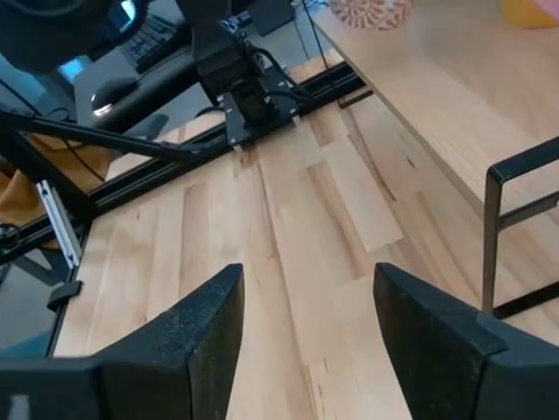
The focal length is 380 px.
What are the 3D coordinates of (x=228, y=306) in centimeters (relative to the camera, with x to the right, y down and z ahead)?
(-1.1, 2.1, 8.1)

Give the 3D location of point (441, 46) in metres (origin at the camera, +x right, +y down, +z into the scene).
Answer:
(0.141, -0.142, 0.325)

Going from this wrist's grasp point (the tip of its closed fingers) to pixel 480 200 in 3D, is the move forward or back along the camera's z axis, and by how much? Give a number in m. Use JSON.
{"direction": "forward", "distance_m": 0.100}

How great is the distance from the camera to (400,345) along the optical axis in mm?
87

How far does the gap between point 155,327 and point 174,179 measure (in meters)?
0.625

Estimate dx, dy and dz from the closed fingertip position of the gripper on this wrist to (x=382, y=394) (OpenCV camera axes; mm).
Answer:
(73, 130, 192)

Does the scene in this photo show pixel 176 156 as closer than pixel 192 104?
Yes

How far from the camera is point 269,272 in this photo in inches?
17.11

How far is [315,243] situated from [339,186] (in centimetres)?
8.9

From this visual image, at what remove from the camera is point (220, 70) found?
0.545 m

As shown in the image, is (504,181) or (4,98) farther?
(4,98)

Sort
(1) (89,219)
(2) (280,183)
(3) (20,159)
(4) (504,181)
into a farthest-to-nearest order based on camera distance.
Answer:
(1) (89,219) > (3) (20,159) > (2) (280,183) > (4) (504,181)

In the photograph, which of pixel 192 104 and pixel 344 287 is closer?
pixel 344 287

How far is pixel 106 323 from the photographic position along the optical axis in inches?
19.31

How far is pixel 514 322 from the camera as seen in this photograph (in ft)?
0.973

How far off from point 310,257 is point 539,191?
0.258 m

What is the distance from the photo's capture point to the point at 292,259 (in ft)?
1.423

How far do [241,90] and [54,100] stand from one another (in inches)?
38.15

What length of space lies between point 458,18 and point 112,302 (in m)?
0.526

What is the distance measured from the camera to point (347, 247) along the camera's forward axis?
1.351 feet

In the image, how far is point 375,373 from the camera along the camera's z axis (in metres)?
0.314

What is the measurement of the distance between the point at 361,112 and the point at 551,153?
412 mm

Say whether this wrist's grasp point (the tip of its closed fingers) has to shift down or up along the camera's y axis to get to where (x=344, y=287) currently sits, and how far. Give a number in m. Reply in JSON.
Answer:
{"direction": "down", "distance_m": 0.059}

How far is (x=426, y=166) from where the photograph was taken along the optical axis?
0.442 m

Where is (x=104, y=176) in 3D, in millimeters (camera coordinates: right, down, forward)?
(-374, -71, 797)

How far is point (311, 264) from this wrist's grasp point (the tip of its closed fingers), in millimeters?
312

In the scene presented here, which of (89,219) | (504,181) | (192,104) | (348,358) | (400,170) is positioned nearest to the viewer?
(504,181)
